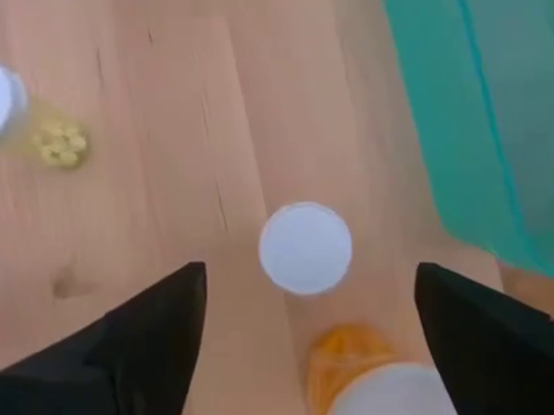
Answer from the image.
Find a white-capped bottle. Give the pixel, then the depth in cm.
<304, 248>, 11.7 centimetres
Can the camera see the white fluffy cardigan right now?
No
